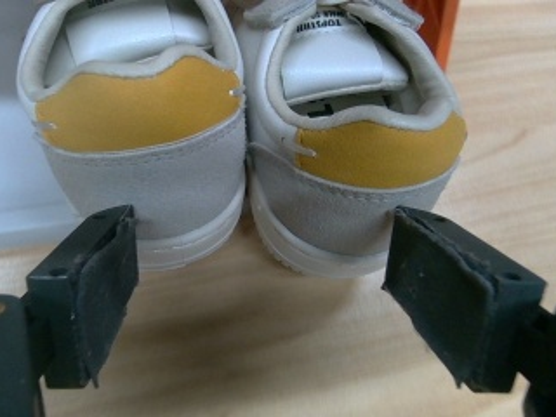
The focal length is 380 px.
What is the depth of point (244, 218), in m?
0.158
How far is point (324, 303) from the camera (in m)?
0.144
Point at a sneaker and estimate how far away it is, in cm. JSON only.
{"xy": [132, 68], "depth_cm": 7.2}
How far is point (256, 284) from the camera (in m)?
0.146
